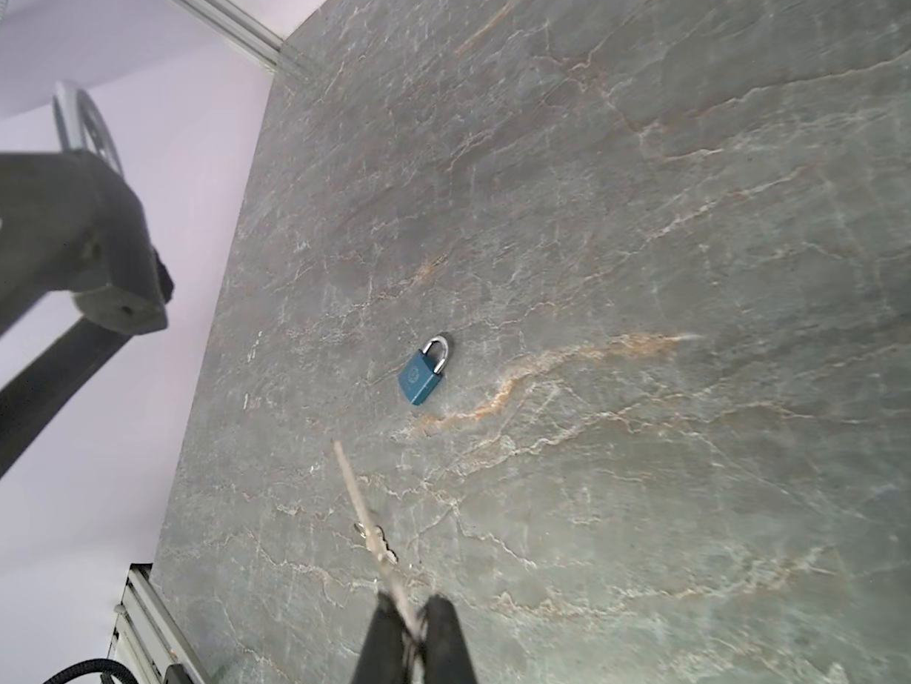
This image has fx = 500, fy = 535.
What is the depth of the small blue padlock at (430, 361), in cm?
30.4
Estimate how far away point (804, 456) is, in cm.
17.2
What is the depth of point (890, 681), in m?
0.15
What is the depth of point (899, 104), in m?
0.18
